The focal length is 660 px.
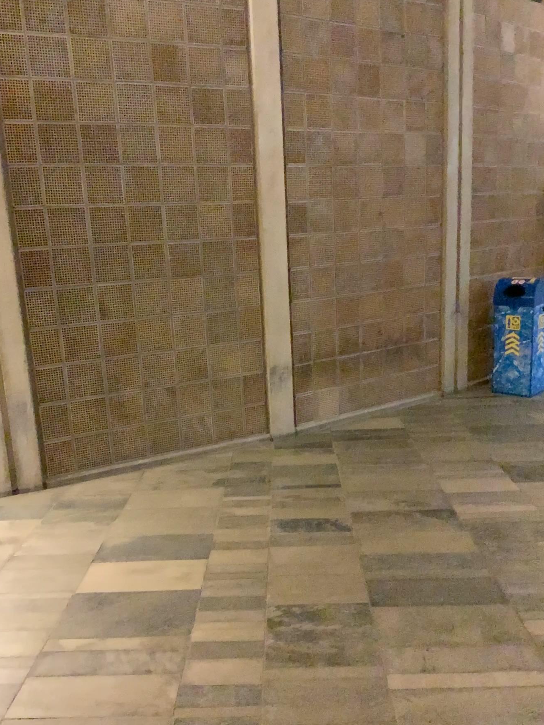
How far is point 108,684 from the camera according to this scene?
2.43 metres

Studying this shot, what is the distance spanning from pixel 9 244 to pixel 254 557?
7.81ft

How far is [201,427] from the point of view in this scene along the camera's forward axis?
16.1 ft

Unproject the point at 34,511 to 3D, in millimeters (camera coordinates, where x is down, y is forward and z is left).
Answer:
(907, 3992, 1451)

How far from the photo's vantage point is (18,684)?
2448 mm

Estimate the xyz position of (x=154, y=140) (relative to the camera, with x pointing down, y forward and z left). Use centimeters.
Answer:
(-148, 436, 78)

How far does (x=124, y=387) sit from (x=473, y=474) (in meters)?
2.41

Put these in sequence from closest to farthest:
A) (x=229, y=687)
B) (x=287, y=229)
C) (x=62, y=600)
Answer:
(x=229, y=687)
(x=62, y=600)
(x=287, y=229)

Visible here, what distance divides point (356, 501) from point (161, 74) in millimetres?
3012

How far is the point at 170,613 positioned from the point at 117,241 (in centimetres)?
249

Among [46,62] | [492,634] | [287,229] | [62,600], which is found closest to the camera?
[492,634]

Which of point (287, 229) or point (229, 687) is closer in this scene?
point (229, 687)

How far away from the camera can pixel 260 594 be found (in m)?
2.99

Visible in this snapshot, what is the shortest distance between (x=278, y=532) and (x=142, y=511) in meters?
0.88

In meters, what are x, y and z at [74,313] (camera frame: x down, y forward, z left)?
(-0.33, 4.32, 1.30)

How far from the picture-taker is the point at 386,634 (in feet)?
8.66

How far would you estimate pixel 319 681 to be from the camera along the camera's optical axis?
2397mm

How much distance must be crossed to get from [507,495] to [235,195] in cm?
271

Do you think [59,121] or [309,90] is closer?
[59,121]

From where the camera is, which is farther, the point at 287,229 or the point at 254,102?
the point at 287,229

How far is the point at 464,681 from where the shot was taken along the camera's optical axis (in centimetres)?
235

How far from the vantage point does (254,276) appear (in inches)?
192

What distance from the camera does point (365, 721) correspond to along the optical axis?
2193 millimetres
